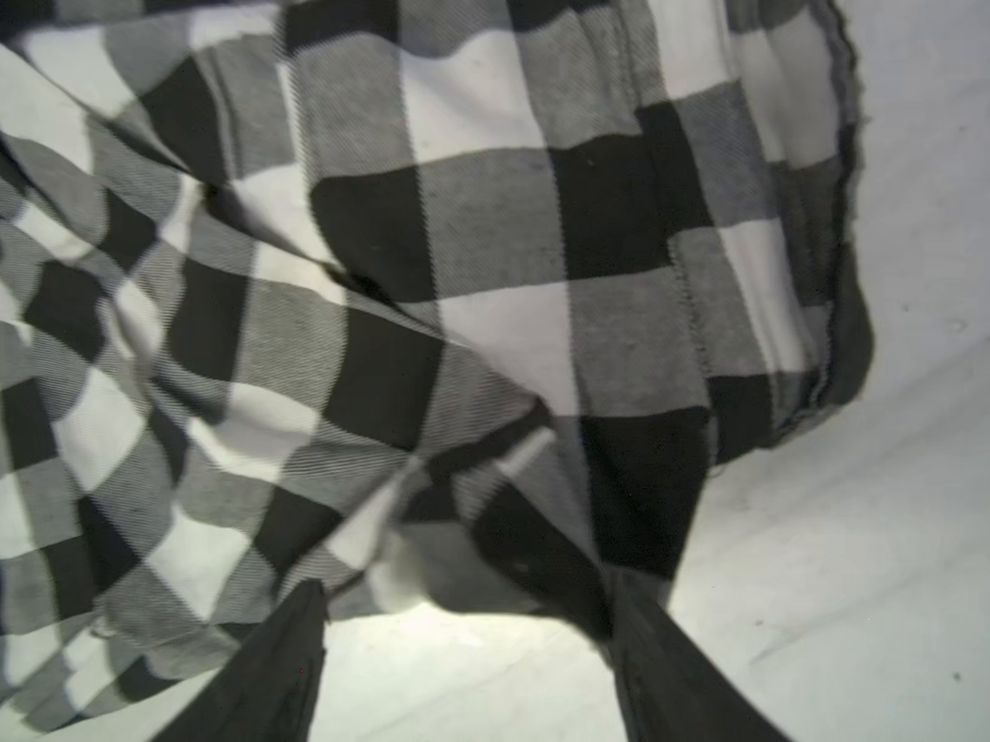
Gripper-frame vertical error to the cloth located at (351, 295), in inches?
Up by 1.7 in.
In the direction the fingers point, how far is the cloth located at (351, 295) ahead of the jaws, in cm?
7.5 cm.
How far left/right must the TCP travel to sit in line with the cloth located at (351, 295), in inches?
Left by 1.4 in.
